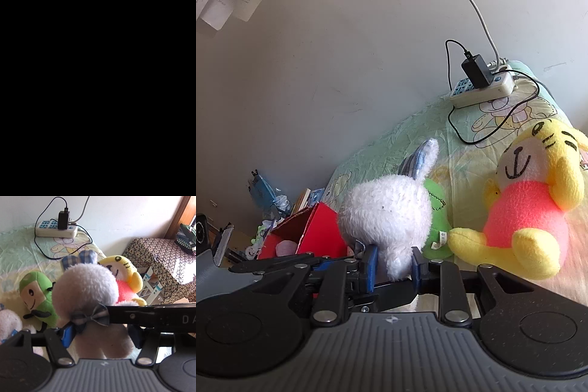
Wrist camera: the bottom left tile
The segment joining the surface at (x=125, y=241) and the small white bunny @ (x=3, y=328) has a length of 37 inches.
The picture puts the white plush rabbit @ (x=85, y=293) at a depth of 4 inches.
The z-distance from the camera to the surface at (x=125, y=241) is 36 inches.
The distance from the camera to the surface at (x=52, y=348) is 3 inches.
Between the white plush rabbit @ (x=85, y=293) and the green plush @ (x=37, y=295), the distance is 6 inches.
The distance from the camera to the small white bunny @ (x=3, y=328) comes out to 7 inches.
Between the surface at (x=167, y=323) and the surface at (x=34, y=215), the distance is 25 inches.
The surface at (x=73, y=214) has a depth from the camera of 23 inches.
